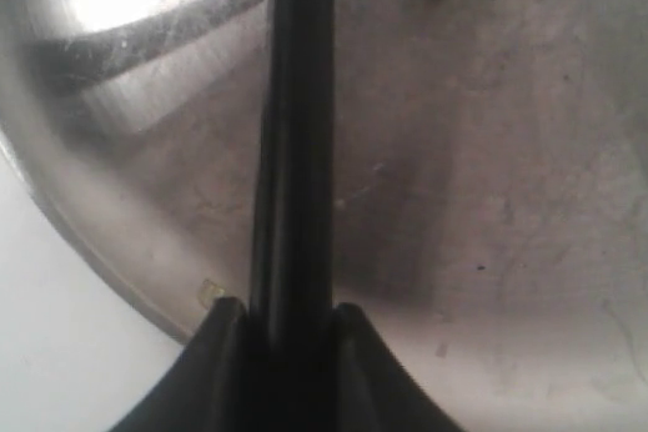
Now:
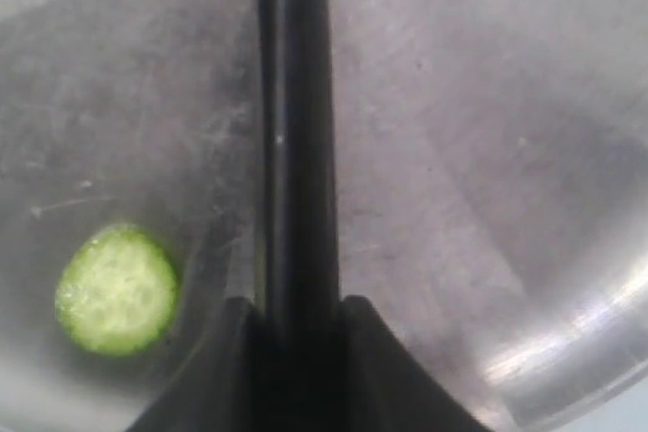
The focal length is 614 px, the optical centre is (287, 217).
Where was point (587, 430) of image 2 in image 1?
out of view
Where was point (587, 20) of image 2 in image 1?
out of view
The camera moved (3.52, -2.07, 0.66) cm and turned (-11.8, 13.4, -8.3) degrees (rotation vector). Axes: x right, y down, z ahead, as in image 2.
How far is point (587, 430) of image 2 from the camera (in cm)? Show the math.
Match in image 1: out of view, so can't triangulate
Depth by eye ≈ 15.3 cm
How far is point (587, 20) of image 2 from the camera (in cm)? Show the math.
Match in image 1: out of view, so can't triangulate
Depth by eye ≈ 13.1 cm
